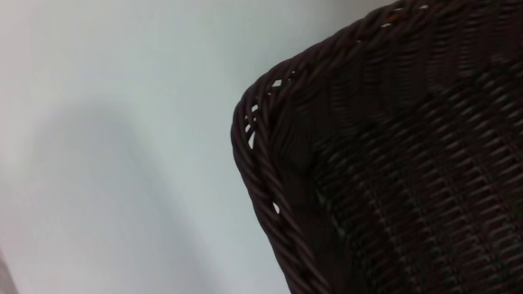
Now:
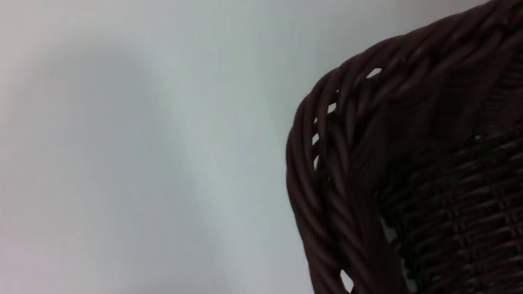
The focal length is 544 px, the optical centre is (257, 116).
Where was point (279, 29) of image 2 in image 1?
[228, 71]
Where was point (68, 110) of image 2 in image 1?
[80, 150]
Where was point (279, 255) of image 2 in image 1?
[247, 233]
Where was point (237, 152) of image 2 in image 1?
[208, 163]
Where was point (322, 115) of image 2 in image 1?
[249, 113]
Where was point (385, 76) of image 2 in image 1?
[283, 83]
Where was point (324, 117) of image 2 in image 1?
[250, 114]
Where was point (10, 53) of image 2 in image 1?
[32, 115]
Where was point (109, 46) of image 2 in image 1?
[105, 100]
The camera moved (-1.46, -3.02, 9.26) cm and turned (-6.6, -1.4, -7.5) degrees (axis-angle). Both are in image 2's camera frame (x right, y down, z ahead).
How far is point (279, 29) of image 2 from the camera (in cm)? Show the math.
In image 1: (228, 71)
Lens distortion: small
Corrected for the turn = (228, 71) rotated by (6.6, 1.4, 7.5) degrees = (251, 5)
Shift in x = 251 − 279 = -28 px
Pixels from centre = 251 − 257 = -6 px
Depth = (focal length × move right − pixels from centre × move ahead) ÷ shift = (544 × (-1.46) − (-6) × 9.26) ÷ (-28) = (-794.24 − (-55.56)) ÷ (-28) = -738.68 ÷ (-28) = 26.4 cm
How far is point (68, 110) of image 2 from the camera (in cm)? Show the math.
In image 1: (80, 150)
Lens distortion: small
Corrected for the turn = (80, 150) rotated by (6.6, 1.4, 7.5) degrees = (95, 65)
Shift in y = 65 − 110 = -45 px
Pixels from centre = 65 − 116 = -51 px
Depth = (focal length × move down − pixels from centre × move ahead) ÷ shift = (544 × (-3.02) − (-51) × 9.26) ÷ (-45) = (-1642.88 − (-472.26)) ÷ (-45) = -1170.62 ÷ (-45) = 26.0 cm
